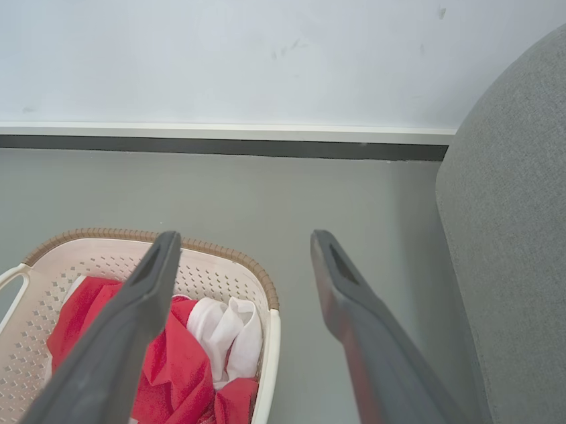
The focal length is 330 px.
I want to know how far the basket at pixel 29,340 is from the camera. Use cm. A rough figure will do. That's 34 cm.
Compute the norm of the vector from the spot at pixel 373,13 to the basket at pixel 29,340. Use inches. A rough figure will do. Looks like 23 in.
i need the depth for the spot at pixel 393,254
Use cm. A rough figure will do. It's 50 cm away.
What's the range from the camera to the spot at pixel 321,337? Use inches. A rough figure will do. Roughly 17 in from the viewpoint.
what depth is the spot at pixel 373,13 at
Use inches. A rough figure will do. About 17 in.
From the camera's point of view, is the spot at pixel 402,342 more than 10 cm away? No
